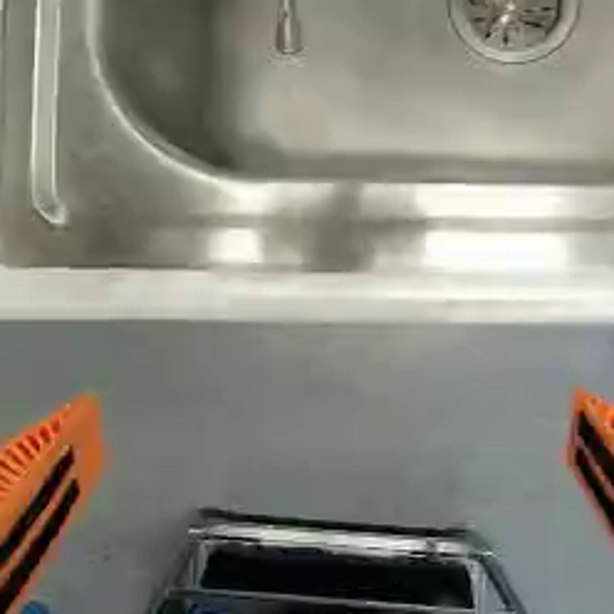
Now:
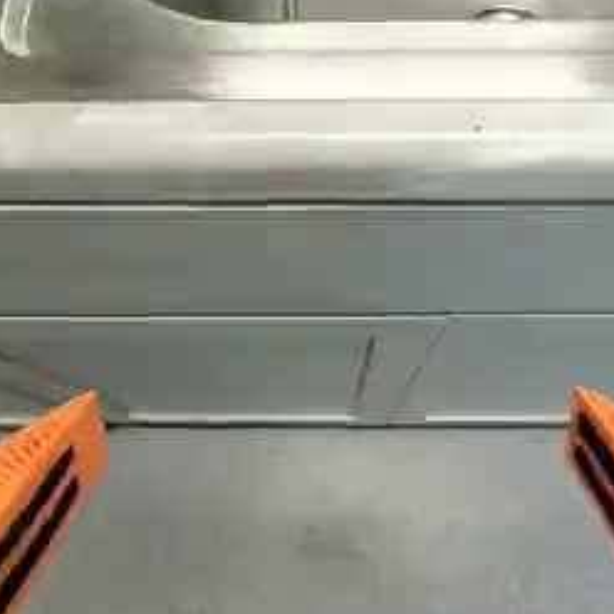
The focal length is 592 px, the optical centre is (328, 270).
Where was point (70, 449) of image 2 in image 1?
on the gripper
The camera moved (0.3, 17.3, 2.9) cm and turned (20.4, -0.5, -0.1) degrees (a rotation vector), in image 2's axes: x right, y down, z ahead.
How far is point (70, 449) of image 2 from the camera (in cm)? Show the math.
Same point in image 1: it moves with the camera, so can't triangulate
Depth by eye ≈ 16.1 cm
